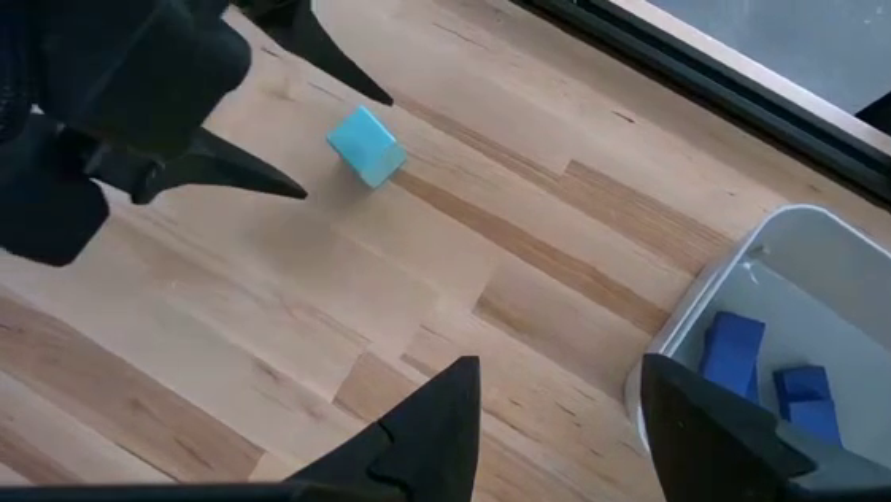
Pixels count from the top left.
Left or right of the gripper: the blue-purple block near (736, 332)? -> right
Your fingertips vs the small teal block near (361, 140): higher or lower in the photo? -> lower
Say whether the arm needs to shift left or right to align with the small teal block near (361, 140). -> left
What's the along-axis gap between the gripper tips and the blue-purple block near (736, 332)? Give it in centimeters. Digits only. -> 16.2
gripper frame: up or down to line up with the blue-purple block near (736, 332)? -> down
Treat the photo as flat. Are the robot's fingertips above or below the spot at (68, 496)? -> above
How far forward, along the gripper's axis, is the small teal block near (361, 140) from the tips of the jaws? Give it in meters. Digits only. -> 0.211
